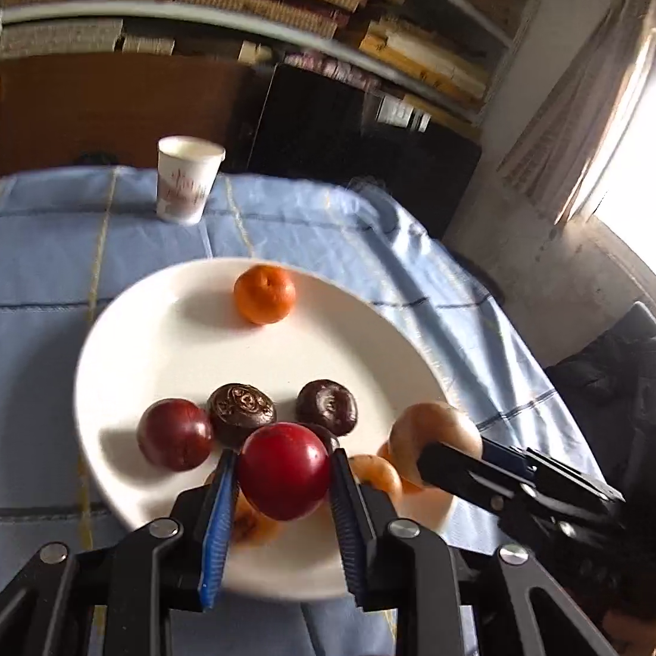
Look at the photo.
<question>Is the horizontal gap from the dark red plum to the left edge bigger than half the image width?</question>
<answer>no</answer>
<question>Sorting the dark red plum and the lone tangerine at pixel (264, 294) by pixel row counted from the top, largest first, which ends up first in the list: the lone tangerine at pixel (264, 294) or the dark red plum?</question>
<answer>the dark red plum</answer>
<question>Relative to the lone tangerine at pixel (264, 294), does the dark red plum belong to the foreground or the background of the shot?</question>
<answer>the foreground</answer>
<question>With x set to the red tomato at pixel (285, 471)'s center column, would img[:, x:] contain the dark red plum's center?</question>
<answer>no</answer>
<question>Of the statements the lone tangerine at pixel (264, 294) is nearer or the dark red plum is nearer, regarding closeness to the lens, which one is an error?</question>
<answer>the lone tangerine is nearer</answer>
